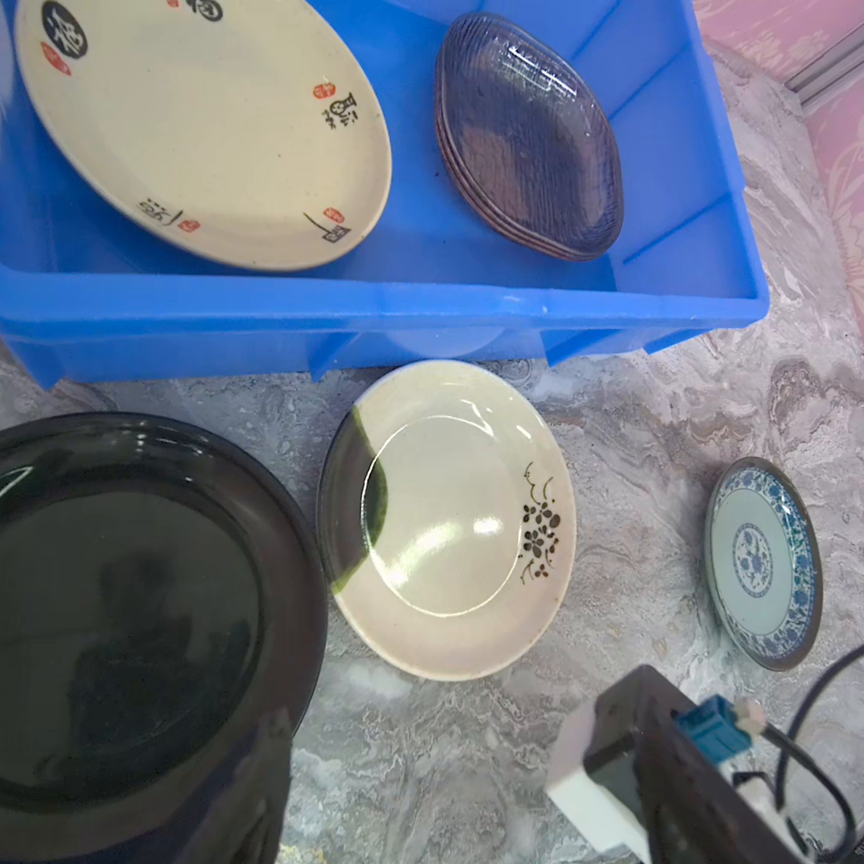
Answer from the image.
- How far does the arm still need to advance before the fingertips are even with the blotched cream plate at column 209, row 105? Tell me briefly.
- Something like 8.5 inches.
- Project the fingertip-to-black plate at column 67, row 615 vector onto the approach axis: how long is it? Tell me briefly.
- 2.9 inches in the pointing direction.
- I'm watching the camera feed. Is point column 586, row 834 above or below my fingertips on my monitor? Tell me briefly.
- In the photo, point column 586, row 834 is below the fingertips.
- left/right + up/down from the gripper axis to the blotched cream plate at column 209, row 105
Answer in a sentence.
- You'd move 4.7 inches to the left and 4.5 inches up.
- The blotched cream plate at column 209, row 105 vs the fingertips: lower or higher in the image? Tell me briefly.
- In the image, the blotched cream plate at column 209, row 105 appears higher than the fingertips.
